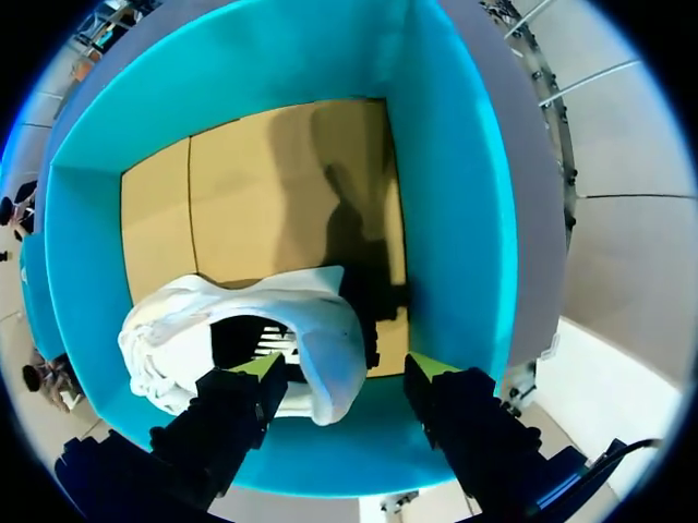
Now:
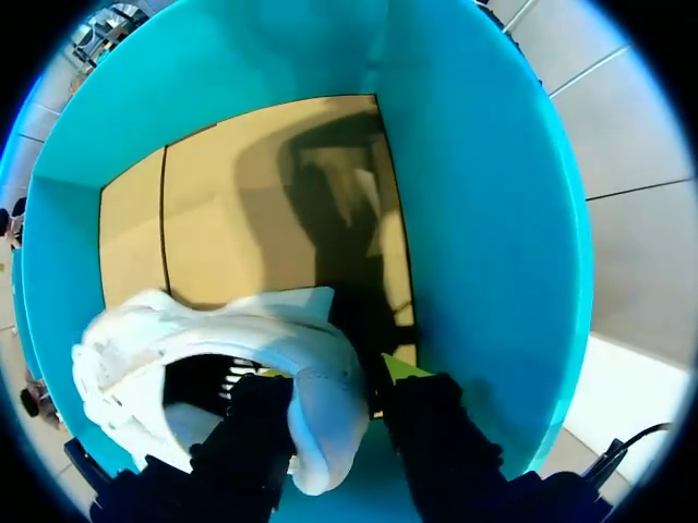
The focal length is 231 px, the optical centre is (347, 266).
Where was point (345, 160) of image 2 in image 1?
[355, 156]
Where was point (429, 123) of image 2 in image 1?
[424, 140]
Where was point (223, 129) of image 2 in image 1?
[245, 123]
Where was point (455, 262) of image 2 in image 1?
[437, 251]
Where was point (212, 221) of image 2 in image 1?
[237, 206]
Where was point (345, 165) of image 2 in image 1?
[355, 160]
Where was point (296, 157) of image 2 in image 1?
[313, 151]
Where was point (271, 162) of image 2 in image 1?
[290, 156]
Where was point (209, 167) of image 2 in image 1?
[234, 158]
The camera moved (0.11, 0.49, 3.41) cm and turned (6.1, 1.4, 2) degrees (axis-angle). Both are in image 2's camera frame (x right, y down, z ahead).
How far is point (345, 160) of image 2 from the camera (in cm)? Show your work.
Same point in image 1: (355, 156)
Lens distortion: too large to triangulate
Depth by eye: about 16.3 cm
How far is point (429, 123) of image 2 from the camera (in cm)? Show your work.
Same point in image 1: (424, 140)
Lens distortion: too large to triangulate
Depth by eye: about 8.8 cm
